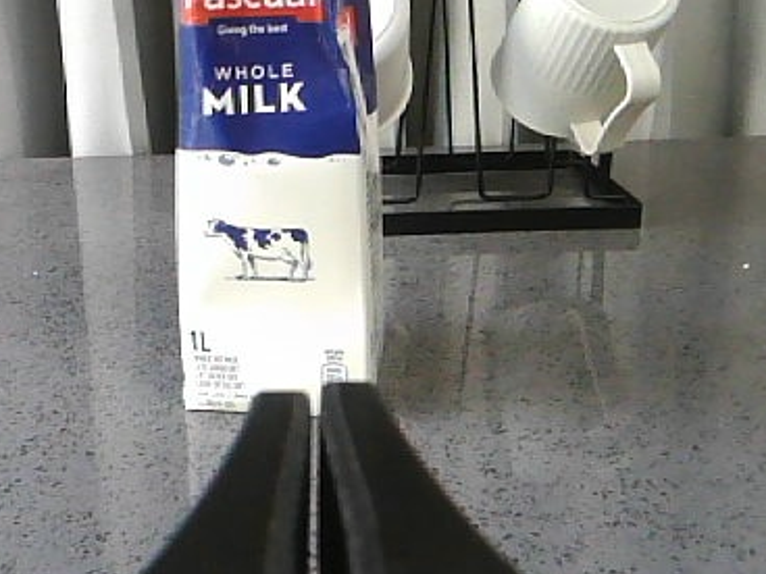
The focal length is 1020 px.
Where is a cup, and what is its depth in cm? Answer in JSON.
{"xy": [575, 73], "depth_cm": 55.3}
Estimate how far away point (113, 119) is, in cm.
76.3
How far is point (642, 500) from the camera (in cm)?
35.2
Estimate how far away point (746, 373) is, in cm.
43.4
